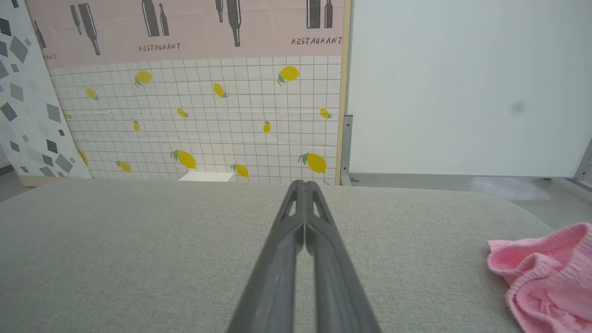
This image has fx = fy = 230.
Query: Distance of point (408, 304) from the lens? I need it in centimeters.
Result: Close to 21.9 cm.
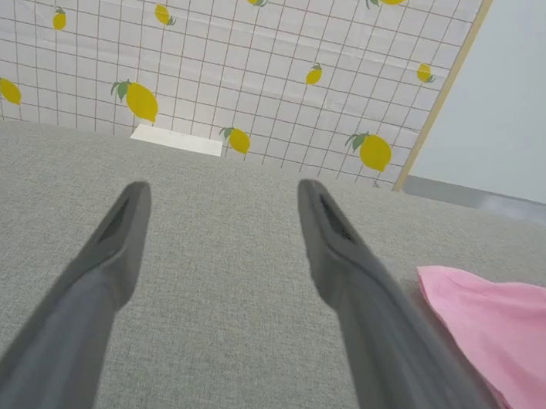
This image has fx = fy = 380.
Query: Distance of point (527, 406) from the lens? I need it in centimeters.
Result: Close to 25.3 cm.
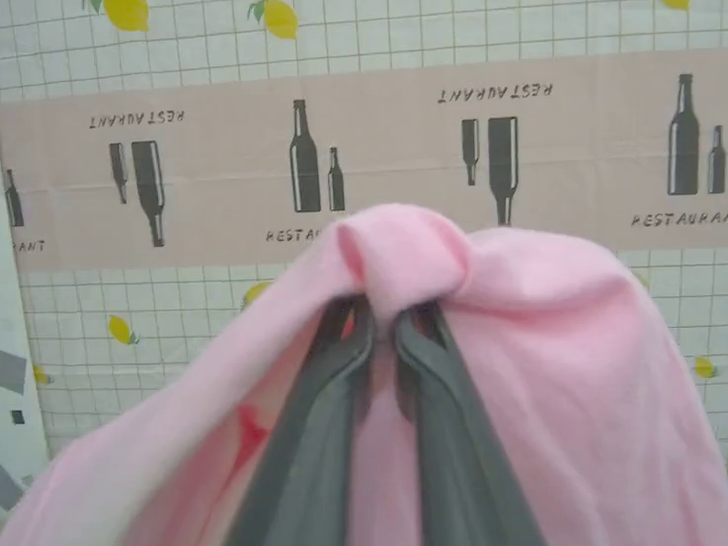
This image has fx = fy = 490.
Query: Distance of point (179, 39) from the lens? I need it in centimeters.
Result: Close to 76.1 cm.
